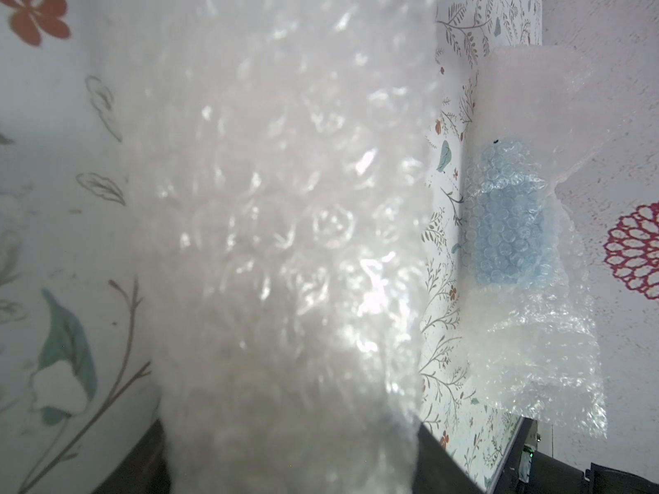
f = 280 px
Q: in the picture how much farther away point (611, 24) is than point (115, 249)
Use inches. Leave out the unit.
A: 18.4
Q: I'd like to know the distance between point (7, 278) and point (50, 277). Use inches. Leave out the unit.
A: 0.3
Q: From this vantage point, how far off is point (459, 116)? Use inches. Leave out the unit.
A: 10.4
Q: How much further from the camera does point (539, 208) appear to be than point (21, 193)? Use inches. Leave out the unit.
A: 7.5
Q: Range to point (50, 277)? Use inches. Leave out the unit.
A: 2.5
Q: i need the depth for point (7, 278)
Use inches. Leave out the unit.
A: 2.3
